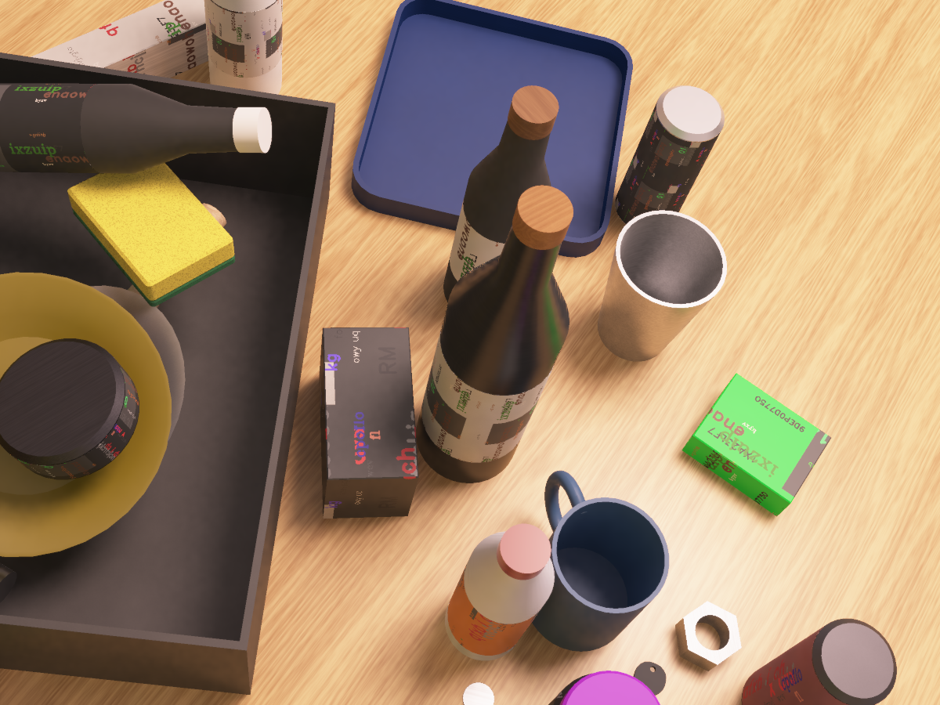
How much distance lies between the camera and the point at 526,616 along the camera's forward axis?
2.420 ft

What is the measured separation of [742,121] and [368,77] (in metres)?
0.336

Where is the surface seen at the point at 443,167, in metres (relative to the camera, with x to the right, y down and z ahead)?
(-0.022, -0.155, 1.013)

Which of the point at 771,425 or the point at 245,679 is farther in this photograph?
the point at 771,425

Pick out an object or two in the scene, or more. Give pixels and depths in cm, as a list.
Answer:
- sponge (153, 230): 81.7 cm
- box (757, 445): 90.4 cm

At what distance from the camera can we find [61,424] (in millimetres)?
737

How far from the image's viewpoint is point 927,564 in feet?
2.991

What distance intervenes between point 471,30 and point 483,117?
9.7cm

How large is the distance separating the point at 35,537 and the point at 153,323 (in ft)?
0.515

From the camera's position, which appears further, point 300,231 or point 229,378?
point 300,231

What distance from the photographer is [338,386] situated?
82.6 cm

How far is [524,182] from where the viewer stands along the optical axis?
2.654ft

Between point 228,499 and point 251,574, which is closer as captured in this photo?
point 251,574

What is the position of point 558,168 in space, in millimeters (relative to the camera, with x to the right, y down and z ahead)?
(75, -157, 1030)

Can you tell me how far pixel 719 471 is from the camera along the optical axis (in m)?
0.915

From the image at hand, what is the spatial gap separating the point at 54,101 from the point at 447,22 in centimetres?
40.3

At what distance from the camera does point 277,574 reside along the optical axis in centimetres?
83.8

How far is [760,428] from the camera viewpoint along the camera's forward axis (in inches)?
35.88
